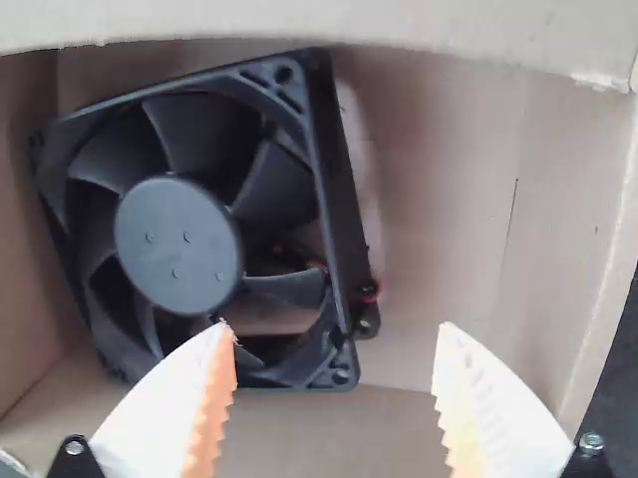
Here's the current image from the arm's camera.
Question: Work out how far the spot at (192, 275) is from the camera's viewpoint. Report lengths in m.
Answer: 0.151 m

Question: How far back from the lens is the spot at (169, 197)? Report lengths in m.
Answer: 0.144 m

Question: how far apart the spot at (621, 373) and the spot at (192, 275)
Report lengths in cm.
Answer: 15.8 cm

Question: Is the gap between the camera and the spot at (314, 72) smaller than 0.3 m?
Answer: yep

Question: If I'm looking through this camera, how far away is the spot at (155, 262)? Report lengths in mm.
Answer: 153 mm

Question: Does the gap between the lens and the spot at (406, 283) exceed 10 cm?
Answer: yep

